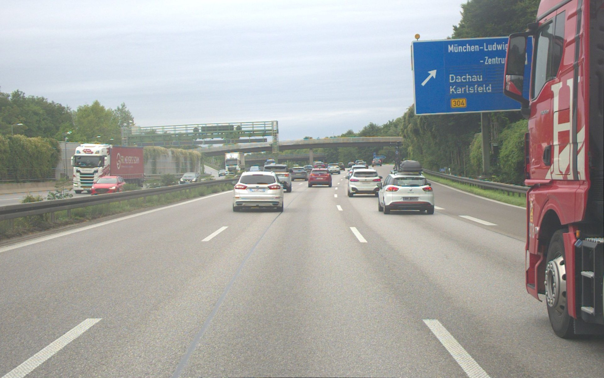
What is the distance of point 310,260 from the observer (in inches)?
733

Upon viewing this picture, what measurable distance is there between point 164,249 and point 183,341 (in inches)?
444

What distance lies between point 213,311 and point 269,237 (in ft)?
41.4

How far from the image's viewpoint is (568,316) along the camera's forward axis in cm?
952

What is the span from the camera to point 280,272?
639 inches

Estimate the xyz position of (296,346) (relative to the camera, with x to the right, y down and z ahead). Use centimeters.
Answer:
(-3, 141, 950)

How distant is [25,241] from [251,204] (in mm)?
14880

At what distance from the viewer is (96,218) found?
31887 mm

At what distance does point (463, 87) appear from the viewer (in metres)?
72.8

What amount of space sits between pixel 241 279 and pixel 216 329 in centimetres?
491

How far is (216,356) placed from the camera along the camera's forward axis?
903 centimetres

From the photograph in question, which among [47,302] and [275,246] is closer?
[47,302]

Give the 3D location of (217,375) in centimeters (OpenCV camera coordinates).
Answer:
(-62, 141, 808)

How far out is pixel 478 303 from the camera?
499 inches

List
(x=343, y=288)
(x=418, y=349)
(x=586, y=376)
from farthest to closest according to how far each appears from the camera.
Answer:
1. (x=343, y=288)
2. (x=418, y=349)
3. (x=586, y=376)

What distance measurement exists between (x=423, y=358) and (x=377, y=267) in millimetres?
8506

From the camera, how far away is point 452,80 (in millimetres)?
72826

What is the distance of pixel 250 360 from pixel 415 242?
49.2ft

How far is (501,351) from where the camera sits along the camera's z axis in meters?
9.26

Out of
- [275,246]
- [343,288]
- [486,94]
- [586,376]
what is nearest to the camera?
[586,376]

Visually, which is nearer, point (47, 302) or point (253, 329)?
point (253, 329)

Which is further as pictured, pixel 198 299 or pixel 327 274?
pixel 327 274

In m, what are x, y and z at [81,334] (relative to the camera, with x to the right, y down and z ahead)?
(-2.04, 1.38, 10.04)
